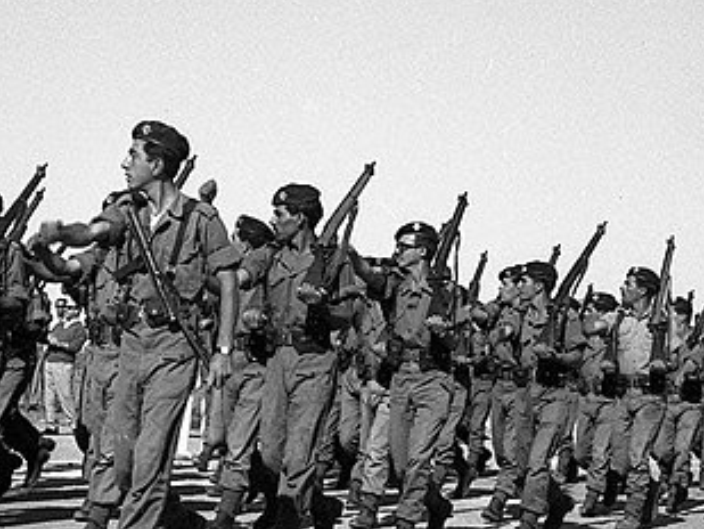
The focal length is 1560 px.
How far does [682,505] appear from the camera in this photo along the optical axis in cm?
1475

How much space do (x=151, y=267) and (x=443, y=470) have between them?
14.5ft

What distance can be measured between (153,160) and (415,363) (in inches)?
125

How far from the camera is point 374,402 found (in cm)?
1262

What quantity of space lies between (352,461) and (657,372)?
10.5 ft

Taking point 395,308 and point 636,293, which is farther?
point 636,293

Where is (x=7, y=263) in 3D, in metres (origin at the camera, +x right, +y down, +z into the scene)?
(-2.58, -0.01, 11.66)

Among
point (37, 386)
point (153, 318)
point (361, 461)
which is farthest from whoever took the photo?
point (37, 386)

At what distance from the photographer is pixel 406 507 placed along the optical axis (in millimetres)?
9827

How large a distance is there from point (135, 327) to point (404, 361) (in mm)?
3142

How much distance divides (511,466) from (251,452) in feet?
10.9

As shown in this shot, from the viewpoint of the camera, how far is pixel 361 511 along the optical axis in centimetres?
1119

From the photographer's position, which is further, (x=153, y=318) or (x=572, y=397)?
(x=572, y=397)

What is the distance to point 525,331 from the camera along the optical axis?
40.4ft

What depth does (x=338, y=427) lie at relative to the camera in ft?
46.3

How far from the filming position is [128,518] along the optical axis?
7331 mm

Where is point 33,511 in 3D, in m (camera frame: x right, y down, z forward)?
(-2.35, 1.82, 11.43)

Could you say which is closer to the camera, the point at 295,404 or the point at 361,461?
the point at 295,404

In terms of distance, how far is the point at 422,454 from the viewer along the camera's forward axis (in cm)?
1005

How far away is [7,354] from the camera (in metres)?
11.7

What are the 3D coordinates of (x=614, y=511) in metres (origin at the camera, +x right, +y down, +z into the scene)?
(2.33, 2.20, 13.89)

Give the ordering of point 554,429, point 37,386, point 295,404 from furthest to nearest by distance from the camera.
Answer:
1. point 37,386
2. point 554,429
3. point 295,404

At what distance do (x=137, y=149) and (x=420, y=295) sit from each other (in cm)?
335
